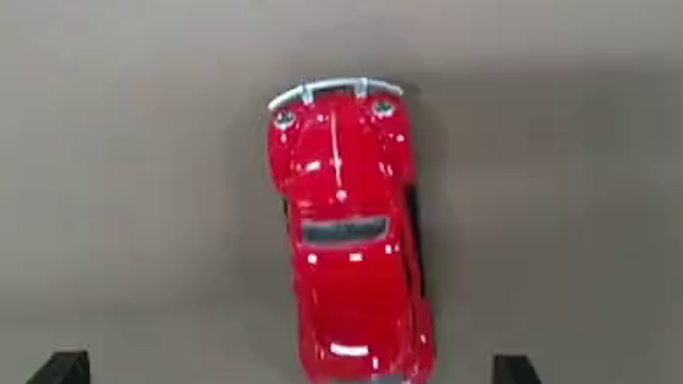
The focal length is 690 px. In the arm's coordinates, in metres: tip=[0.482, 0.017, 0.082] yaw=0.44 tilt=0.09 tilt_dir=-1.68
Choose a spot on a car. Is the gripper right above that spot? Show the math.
Car: at (349, 243)
Going straight down, the gripper lands at: (315, 280)
Offset right in the picture ~ 0.010 m
Offset up in the picture ~ 0.012 m
Picture right, in the arm's axes = (cos(yaw), sin(yaw)) = (cos(0.44), sin(0.44)) = (0.905, 0.426)
Picture up, in the arm's axes = (-sin(yaw), cos(yaw)) = (-0.426, 0.905)
Move = offset right * picture right + offset up * picture up = 0.010 * (0.905, 0.426) + 0.012 * (-0.426, 0.905) = (0.004, 0.015) m
Goal = tip + move = (0.482, 0.017) + (0.004, 0.015) = (0.486, 0.032) m
Distance to move = sqrt(0.004**2 + 0.015**2) = 0.016 m
Lined up (within 0.02 m)? 0.016 < 0.02, so yes
